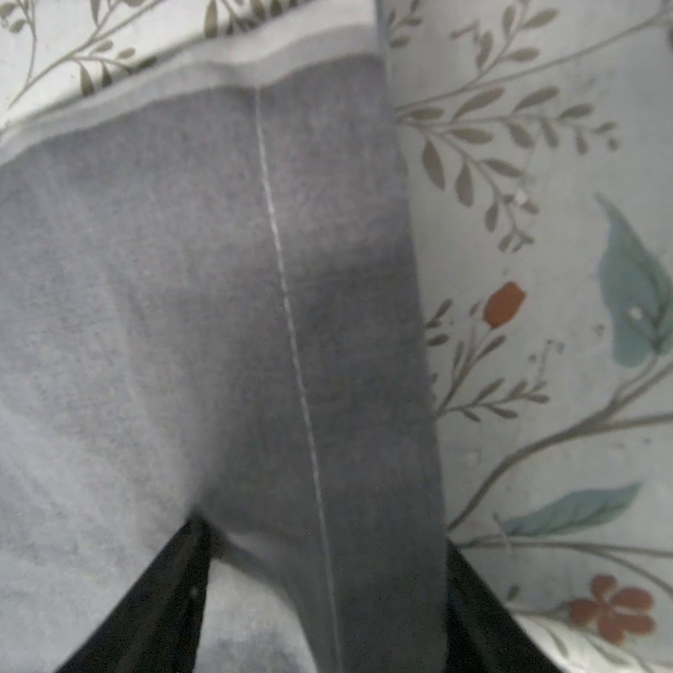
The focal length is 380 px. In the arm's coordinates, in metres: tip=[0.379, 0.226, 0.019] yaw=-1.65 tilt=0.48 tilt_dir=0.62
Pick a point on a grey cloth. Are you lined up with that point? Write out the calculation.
Grey cloth: at (63, 371)
Where the gripper would land: (327, 528)
Gap right in the image ≈ -0.058 m
Gap up in the image ≈ 0.041 m
Image right, in the arm's axes = (cos(yaw), sin(yaw)) = (cos(-1.65), sin(-1.65)) = (-0.079, -0.997)
Image up, in the arm's axes = (-sin(yaw), cos(yaw)) = (0.997, -0.079)
Move = gap right × image right + gap up × image up = -0.058 × (-0.079, -0.997) + 0.041 × (0.997, -0.079) = (0.045, 0.055) m
Target = tip + move = (0.379, 0.226) + (0.045, 0.055) = (0.424, 0.281) m
Distance to move = √(0.045² + 0.055²) = 0.071 m
Lined up (within 0.02 m)? 0.071 ≥ 0.02, so no
